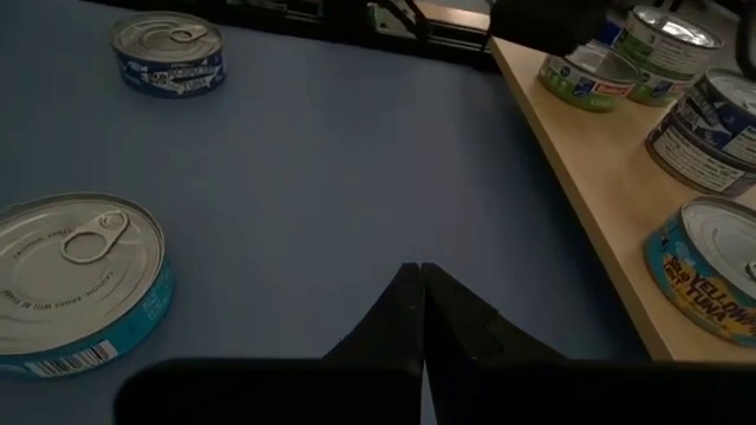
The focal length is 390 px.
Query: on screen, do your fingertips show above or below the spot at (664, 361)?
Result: The fingertips appear above the spot at (664, 361) in the picture.
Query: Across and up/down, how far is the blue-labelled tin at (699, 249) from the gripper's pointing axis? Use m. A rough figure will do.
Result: The alignment correction needed for the blue-labelled tin at (699, 249) in the gripper's own frame is 0.16 metres to the right and 0.03 metres down.
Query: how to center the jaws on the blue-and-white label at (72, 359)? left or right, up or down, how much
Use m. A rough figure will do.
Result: The in-plane displacement between the gripper axis and the blue-and-white label at (72, 359) amounts to 0.14 metres to the left and 0.06 metres down.
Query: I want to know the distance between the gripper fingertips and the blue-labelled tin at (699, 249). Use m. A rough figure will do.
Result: Distance from the claw tips to the blue-labelled tin at (699, 249) is estimated at 0.18 metres.
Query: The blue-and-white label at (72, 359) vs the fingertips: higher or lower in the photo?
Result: The blue-and-white label at (72, 359) is lower in the photo.
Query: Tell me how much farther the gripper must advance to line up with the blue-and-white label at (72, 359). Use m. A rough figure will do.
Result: The along-axis distance from the fingertips to the blue-and-white label at (72, 359) works out to 0.03 metres.
